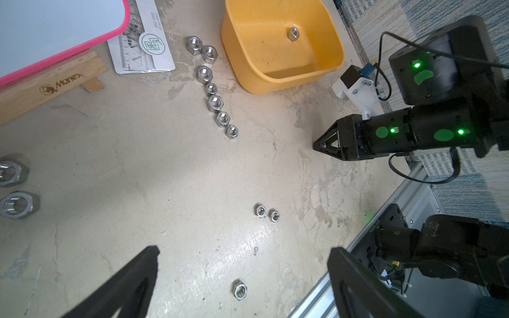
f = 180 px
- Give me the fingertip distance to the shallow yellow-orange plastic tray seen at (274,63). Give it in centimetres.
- 34.9 cm
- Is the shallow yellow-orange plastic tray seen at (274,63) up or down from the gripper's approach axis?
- up
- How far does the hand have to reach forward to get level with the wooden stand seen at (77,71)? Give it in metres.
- 0.131 m
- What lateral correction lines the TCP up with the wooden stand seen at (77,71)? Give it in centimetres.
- 17.0 cm left
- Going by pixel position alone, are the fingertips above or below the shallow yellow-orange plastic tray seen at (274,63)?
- below
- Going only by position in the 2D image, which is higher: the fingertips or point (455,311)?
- the fingertips
